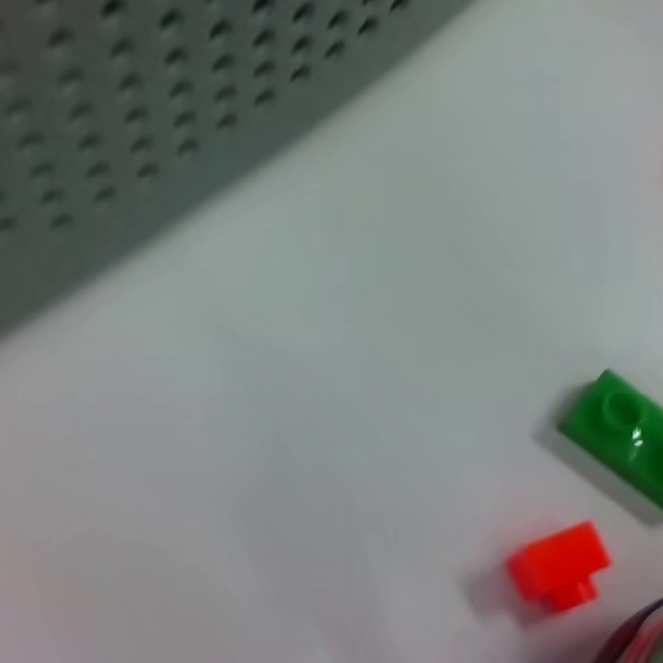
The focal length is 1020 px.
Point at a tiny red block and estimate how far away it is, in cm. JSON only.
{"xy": [557, 567], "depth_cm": 21.6}
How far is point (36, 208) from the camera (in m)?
0.199
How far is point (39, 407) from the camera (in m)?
0.236
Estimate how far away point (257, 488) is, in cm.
22.9
